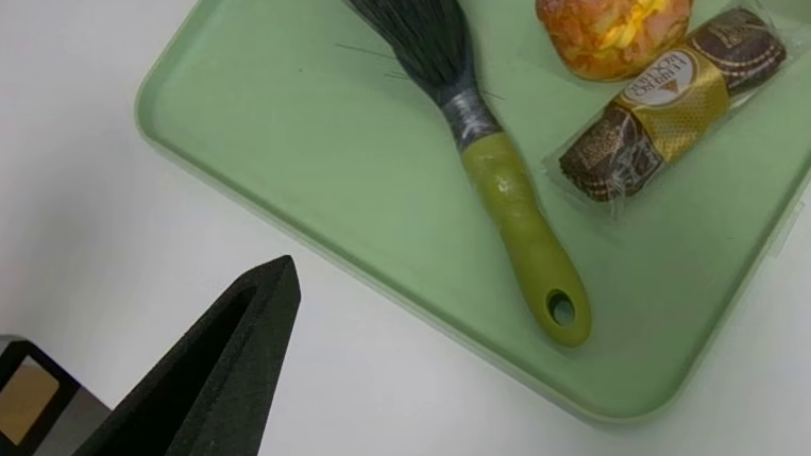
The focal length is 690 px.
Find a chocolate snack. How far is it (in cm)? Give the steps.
Location: (661, 113)
Edges: (578, 188), (765, 23)
Apparent size = sqrt((765 - 578)**2 + (188 - 23)**2) = 249 px
Real size ~ 11.3 cm
Distance from the camera = focal length * real size / apparent size = 690 * 11.3 / 249 = 31.3 cm
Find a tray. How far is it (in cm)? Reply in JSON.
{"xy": [279, 104], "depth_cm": 41.6}
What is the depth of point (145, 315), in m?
0.41
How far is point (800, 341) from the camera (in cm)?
31.0
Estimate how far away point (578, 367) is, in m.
0.33
